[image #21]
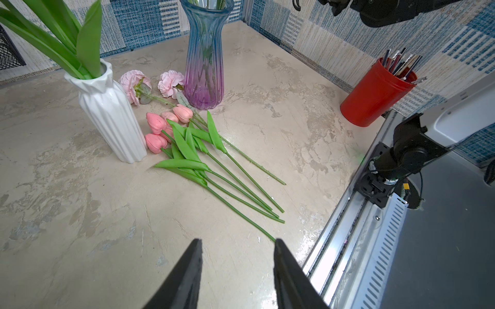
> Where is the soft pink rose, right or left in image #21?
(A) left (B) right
(A)
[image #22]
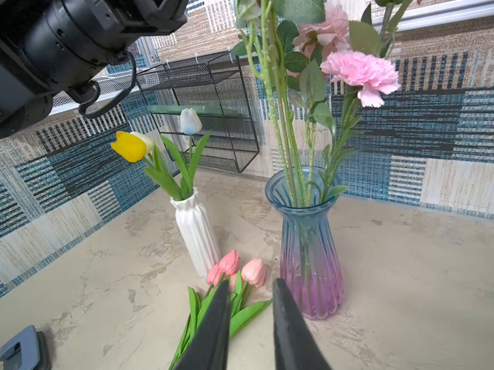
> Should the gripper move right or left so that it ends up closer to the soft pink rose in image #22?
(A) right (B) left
(A)
